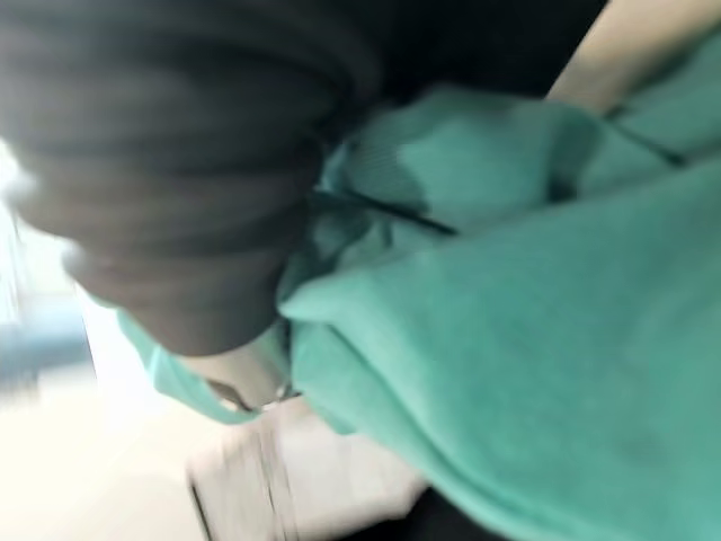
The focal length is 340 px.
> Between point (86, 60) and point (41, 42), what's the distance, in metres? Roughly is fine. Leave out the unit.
0.01
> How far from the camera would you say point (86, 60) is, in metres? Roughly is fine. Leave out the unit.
0.09
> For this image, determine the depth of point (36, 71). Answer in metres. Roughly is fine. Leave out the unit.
0.09
